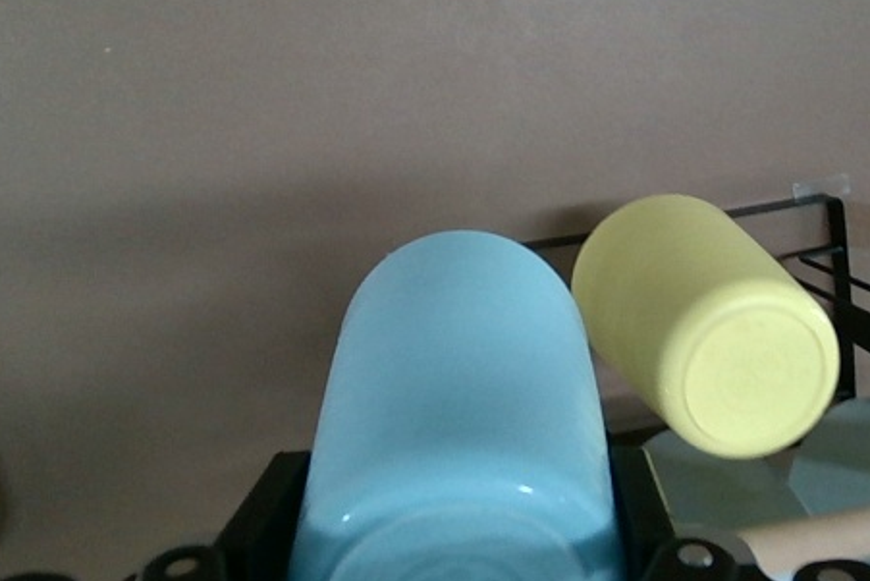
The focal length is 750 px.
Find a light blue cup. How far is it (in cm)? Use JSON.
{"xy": [458, 533], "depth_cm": 12.0}
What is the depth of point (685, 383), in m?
0.235
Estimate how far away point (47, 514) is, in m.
0.366
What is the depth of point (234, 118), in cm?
34.9
